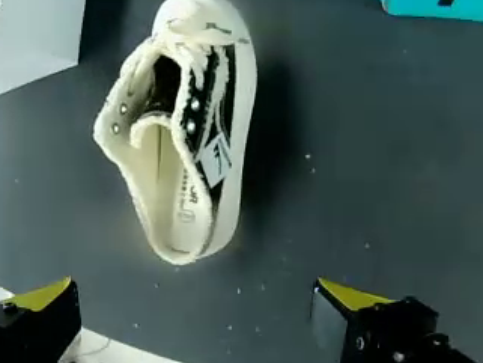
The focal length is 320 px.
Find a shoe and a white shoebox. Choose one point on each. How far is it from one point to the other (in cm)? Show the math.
Shoe: pixel (179, 128), depth ≈ 21.1 cm
White shoebox: pixel (14, 0), depth ≈ 29.1 cm
Difference in the image plane ≈ 27.3 cm
Depth difference = 29.1 - 21.1 = 8.0 cm
Straight-line distance = sqrt(difference in the image plane^2 + depth difference^2) = sqrt(27.3^2 + 8.0^2) = 28.4 cm
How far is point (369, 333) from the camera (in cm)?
6.3
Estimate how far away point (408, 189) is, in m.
0.229
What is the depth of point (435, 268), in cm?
21.4
